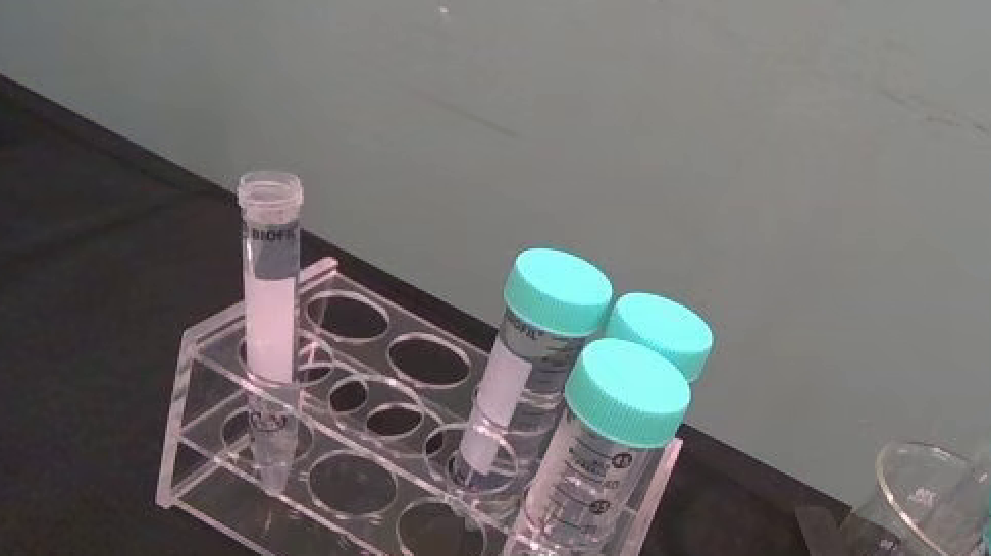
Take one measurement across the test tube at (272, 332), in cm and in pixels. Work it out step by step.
True size ≈ 1.6 cm
Edges: (245, 332), (296, 332)
Apparent size = 296 - 245 = 51 px
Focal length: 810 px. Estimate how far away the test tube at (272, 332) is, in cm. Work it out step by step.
Depth = focal length × true size / apparent size = 810 × 1.6 / 51 = 25.4 cm
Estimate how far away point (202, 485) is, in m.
0.296
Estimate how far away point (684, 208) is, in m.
0.762
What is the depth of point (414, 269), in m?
0.873
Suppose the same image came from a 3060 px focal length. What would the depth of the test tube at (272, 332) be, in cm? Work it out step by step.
Depth = focal length × true size / apparent size = 3060 × 1.6 / 51 = 96.0 cm
